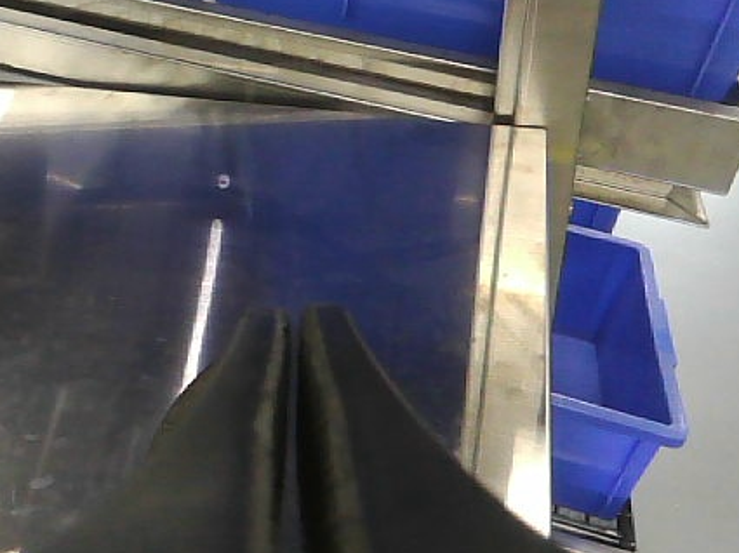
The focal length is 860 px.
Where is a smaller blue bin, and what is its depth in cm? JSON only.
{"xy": [633, 359], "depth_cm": 119.6}
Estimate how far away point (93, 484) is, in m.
0.376
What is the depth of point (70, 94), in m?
0.708
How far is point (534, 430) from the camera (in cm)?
39.8
